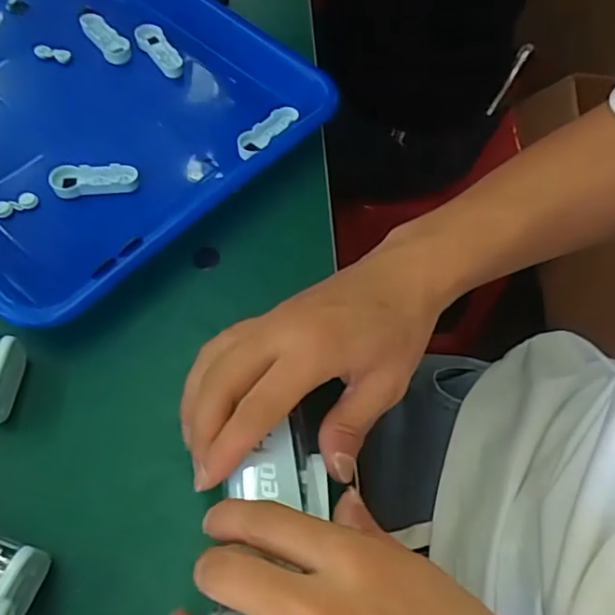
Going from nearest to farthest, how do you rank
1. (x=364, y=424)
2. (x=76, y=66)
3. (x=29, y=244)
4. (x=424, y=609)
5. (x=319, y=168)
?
(x=424, y=609)
(x=364, y=424)
(x=29, y=244)
(x=319, y=168)
(x=76, y=66)

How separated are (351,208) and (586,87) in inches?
27.48

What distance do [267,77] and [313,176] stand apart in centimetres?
8.8

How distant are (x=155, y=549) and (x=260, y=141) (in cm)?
24.8

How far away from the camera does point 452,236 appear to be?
11.12 inches

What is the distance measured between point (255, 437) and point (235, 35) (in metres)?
0.287

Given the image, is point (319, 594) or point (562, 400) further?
point (562, 400)

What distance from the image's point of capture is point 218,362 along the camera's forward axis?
0.253 m

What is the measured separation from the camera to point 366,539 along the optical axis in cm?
19.2

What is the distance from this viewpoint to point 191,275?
32.9 centimetres

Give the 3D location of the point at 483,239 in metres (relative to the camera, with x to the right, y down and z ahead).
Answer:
(0.087, -0.034, 0.280)

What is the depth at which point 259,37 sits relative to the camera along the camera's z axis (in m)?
0.380

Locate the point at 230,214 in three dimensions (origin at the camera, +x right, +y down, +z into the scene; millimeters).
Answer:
(-45, -55, 333)

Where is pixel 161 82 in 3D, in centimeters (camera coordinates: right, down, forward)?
(-10.1, -15.7, 39.2)

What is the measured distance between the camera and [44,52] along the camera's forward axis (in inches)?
15.26

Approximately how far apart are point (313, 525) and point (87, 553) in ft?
0.395

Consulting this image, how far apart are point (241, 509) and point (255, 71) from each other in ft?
0.974

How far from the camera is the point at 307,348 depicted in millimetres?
242

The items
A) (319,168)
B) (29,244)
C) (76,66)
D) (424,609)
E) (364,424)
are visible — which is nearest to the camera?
(424,609)

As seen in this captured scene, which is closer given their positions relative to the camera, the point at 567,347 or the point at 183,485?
the point at 183,485

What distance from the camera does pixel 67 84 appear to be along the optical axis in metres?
0.384

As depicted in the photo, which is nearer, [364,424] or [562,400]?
[364,424]

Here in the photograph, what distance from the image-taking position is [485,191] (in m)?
0.302
